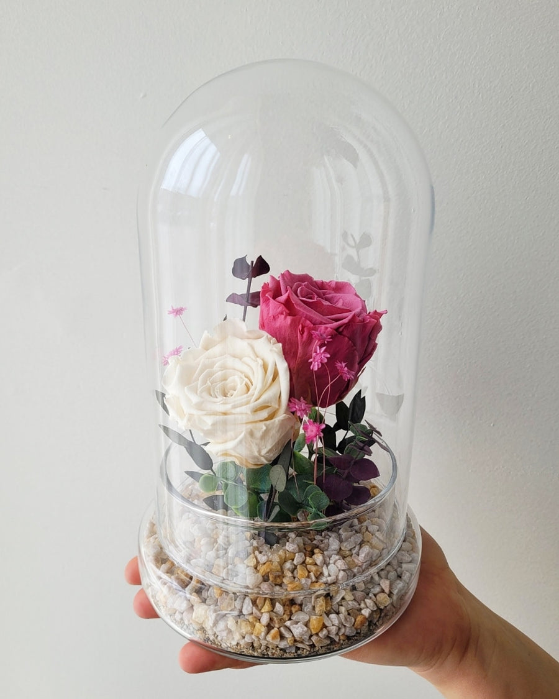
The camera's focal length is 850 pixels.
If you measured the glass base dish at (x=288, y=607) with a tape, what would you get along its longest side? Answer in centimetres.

10.7cm

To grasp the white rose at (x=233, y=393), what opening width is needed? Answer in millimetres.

58mm

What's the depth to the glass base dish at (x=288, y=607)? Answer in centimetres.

34.3cm

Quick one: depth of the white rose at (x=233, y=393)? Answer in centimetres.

34.0cm

